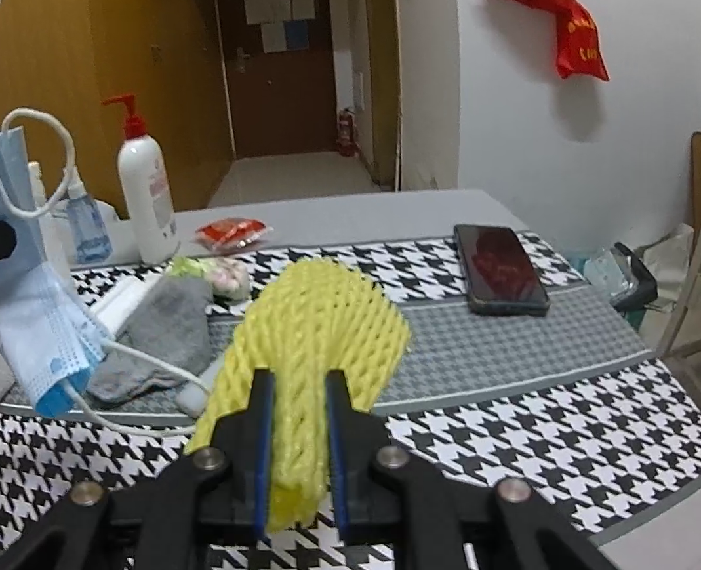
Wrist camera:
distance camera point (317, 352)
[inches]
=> 5.3 in.
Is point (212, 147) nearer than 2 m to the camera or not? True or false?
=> False.
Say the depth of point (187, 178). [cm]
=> 224.2 cm.
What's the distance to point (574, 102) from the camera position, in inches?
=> 48.6 in.
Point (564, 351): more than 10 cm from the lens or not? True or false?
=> True.
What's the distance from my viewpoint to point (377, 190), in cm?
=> 282.2 cm.
